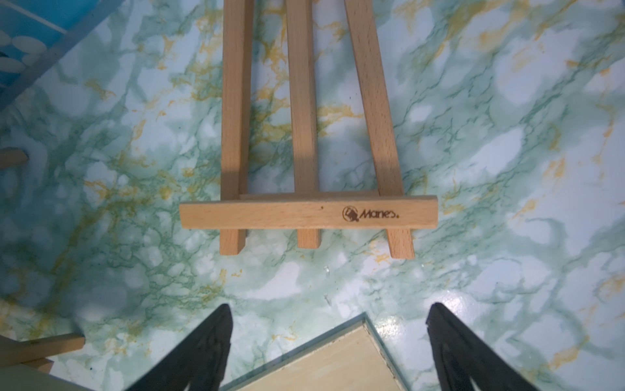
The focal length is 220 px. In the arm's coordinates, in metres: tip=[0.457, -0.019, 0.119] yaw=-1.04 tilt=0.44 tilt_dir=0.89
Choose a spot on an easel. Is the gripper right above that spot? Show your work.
Easel: pixel (307, 216)
Spot straight below the gripper: (344, 244)
Gap right in the picture: about -0.023 m
Gap up in the picture: about 0.031 m
Picture right, in the arm's axes = (cos(yaw), sin(yaw)) = (cos(-1.04), sin(-1.04)) = (0.506, -0.862)
Picture up, in the arm's axes = (-sin(yaw), cos(yaw)) = (0.862, 0.506)
Move = gap right * picture right + gap up * picture up = -0.023 * (0.506, -0.862) + 0.031 * (0.862, 0.506) = (0.015, 0.036) m
New position = tip + move = (0.457, -0.019) + (0.015, 0.036) = (0.472, 0.017) m
Distance to move = sqrt(0.015^2 + 0.036^2) = 0.039 m
Lined up (within 0.02 m)? 0.039 >= 0.02, so no
